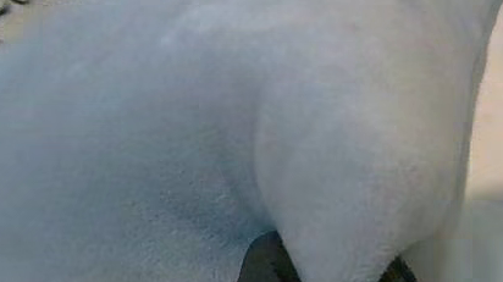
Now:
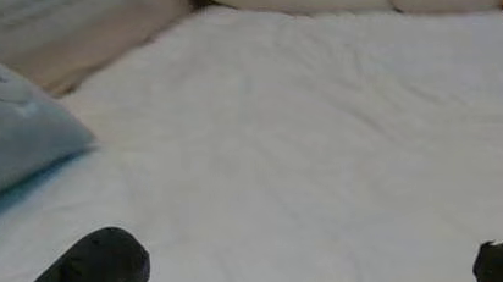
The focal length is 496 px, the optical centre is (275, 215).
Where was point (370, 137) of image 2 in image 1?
out of view
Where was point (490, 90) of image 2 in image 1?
out of view
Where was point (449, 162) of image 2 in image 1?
out of view
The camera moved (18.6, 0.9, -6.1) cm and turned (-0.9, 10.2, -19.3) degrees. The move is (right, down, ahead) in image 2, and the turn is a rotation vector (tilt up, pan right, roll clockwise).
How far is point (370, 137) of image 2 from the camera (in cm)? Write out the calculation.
Same point in image 1: out of view, so can't triangulate
Estimated depth ~ 59.6 cm
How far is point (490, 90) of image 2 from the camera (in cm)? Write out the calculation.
Same point in image 1: out of view, so can't triangulate
Estimated depth ~ 69.1 cm
